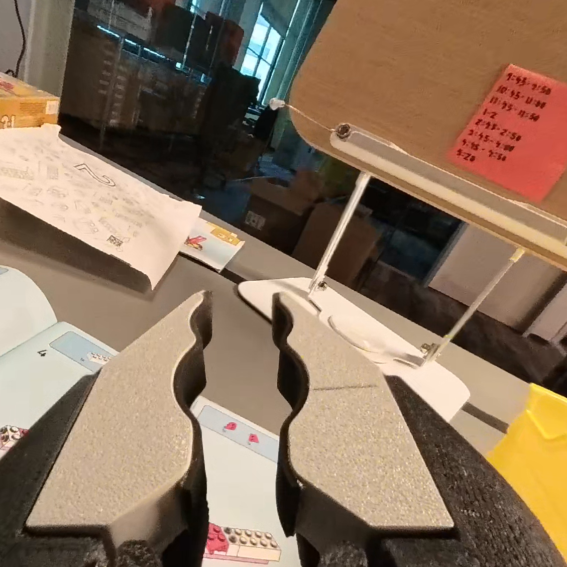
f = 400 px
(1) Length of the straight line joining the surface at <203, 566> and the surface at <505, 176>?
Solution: roughly 0.336 m
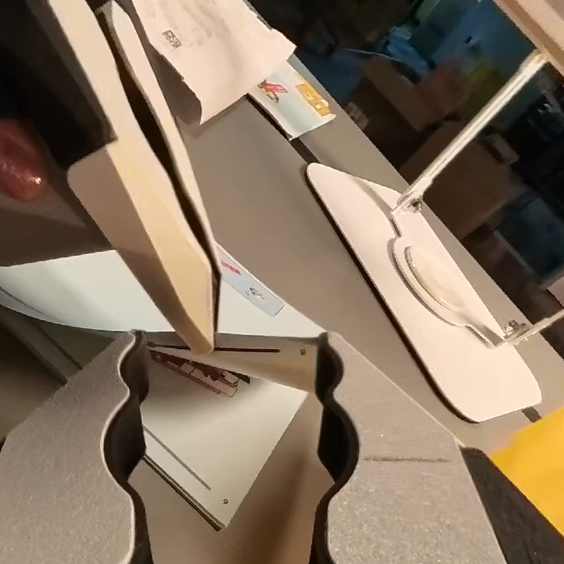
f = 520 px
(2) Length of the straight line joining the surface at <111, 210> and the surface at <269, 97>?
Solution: roughly 0.353 m
